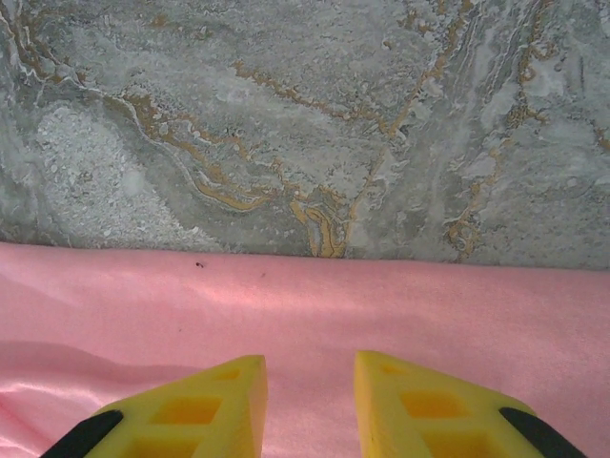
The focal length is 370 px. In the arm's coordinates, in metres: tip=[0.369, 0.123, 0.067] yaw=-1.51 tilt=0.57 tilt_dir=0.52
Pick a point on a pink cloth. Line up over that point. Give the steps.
Pink cloth: pixel (305, 306)
Going straight down, the gripper lands at: (345, 331)
Offset right in the image ~ -0.015 m
Offset up in the image ~ 0.009 m
Image right, in the arm's axes = (cos(yaw), sin(yaw)) = (cos(-1.51), sin(-1.51)) = (0.061, -0.998)
Image up, in the arm's axes = (-sin(yaw), cos(yaw)) = (0.998, 0.061)
Move = offset right * image right + offset up * image up = -0.015 * (0.061, -0.998) + 0.009 * (0.998, 0.061) = (0.008, 0.016) m
Target = tip + move = (0.369, 0.123) + (0.008, 0.016) = (0.377, 0.139) m
Distance to move = sqrt(0.008**2 + 0.016**2) = 0.018 m
Already lined up (within 0.02 m)? 0.018 < 0.02, so yes
